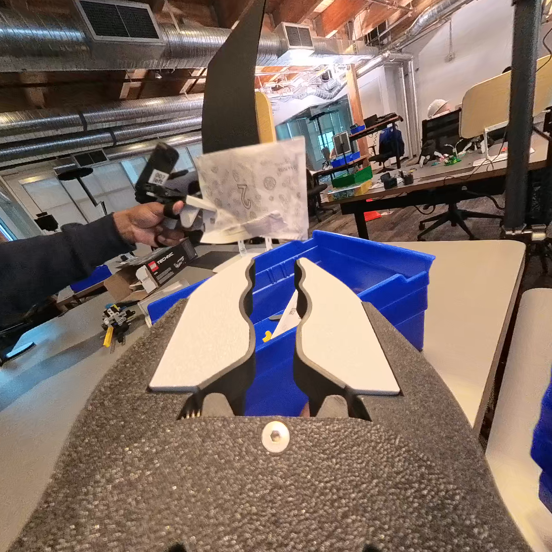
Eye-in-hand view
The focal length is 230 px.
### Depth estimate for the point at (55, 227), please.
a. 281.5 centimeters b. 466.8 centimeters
b. 466.8 centimeters

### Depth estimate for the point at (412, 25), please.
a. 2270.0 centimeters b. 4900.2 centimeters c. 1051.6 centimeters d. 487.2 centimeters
d. 487.2 centimeters

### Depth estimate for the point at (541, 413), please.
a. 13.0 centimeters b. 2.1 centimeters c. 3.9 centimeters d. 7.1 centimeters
a. 13.0 centimeters

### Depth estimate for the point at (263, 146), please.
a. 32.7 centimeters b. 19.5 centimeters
a. 32.7 centimeters

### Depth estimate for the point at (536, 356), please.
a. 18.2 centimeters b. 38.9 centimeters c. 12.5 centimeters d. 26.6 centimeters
d. 26.6 centimeters

